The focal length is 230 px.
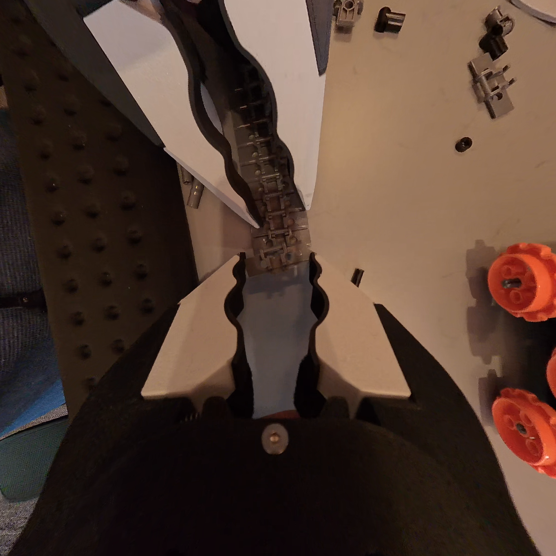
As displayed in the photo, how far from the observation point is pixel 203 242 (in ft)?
0.529

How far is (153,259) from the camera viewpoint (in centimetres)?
14.4

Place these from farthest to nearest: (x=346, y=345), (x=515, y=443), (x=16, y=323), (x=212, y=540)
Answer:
(x=16, y=323) → (x=515, y=443) → (x=346, y=345) → (x=212, y=540)

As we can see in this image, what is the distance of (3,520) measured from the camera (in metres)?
1.091

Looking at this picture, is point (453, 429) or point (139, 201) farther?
point (139, 201)

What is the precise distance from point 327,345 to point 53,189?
0.623ft

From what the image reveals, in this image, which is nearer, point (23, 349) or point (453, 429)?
point (453, 429)

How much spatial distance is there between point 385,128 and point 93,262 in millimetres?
204

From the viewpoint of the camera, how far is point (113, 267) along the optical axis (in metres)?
0.145

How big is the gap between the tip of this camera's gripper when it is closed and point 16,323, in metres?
0.196

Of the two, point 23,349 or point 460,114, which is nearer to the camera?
point 460,114

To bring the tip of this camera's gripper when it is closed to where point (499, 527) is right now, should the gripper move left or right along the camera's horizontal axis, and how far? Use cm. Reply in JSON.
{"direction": "right", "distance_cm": 3.9}

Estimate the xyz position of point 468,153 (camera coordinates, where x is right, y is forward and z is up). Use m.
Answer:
(0.119, 0.146, 0.078)

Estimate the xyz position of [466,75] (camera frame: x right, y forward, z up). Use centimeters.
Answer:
(11.7, 14.5, 12.6)

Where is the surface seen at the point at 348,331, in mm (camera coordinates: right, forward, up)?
(24, 81, -18)

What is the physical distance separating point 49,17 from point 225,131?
9.3 cm

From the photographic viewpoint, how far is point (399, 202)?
5.91 inches

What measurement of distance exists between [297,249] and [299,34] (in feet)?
0.282

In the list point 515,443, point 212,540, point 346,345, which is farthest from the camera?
point 515,443

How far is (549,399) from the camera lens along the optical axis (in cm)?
12.6

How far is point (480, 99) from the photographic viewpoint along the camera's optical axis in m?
0.145

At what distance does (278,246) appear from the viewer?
133 millimetres

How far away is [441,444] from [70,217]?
20.6 centimetres

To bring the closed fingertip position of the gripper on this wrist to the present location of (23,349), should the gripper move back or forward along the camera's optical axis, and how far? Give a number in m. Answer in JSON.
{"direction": "forward", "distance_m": 0.021}

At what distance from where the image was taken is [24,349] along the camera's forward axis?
0.174 metres

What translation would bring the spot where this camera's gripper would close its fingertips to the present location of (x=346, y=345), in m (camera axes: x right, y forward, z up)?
(0.022, -0.077, -0.037)

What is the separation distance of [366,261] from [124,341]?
16.2cm
